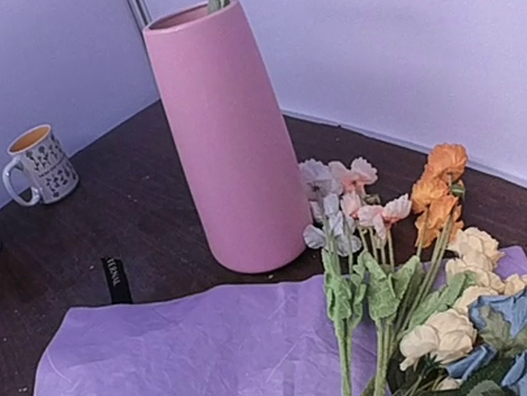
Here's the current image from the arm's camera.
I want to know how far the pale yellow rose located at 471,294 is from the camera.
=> 31.7 centimetres.
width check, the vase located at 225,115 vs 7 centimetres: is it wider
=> Yes.
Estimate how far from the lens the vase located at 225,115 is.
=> 36.0 centimetres.
